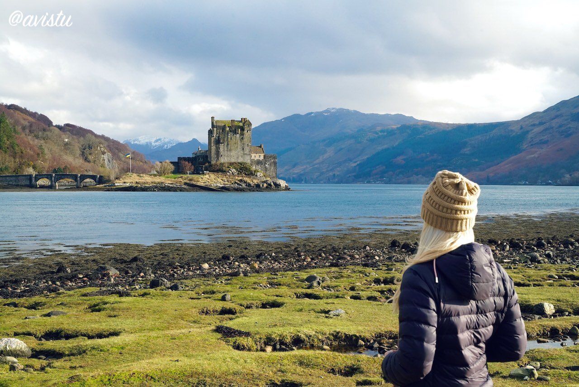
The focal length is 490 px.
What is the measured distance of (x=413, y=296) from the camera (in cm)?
365

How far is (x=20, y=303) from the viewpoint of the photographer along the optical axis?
1318 cm

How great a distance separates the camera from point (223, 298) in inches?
512

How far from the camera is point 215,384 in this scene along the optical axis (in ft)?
23.4

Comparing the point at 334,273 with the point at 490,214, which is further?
the point at 490,214

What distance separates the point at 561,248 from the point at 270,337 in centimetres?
2254

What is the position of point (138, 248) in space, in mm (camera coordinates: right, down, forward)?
(-8763, 3157, 28438)

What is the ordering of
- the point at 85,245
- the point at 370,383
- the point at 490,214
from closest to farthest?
the point at 370,383 < the point at 85,245 < the point at 490,214

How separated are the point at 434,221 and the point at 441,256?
326mm

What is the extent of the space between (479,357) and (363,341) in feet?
19.8

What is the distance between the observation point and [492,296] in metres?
3.89

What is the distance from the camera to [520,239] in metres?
30.3

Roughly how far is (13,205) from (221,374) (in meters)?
79.0

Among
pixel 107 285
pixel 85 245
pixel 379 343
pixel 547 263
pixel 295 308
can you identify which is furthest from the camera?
pixel 85 245

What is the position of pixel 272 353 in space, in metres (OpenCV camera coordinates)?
(-0.29, 2.76, 8.47)

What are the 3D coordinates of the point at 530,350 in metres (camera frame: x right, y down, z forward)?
(4.28, 2.78, 8.73)

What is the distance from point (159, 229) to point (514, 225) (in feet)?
98.6

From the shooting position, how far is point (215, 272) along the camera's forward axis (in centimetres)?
1967

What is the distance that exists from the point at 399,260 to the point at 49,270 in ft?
49.0

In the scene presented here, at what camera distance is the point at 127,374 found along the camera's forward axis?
287 inches

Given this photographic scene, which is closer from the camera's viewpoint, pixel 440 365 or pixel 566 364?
pixel 440 365

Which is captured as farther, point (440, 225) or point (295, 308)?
point (295, 308)

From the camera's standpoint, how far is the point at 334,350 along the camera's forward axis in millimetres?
9336
